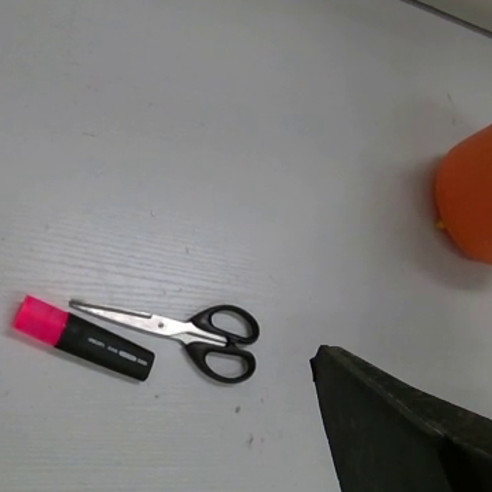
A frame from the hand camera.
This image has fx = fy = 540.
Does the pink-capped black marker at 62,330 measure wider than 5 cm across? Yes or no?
No
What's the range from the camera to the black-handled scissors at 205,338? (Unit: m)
0.431 m
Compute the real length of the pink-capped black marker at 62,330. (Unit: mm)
104 mm
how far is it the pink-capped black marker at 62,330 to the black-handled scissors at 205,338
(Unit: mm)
118 mm
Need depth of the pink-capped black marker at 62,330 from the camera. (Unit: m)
0.375 m
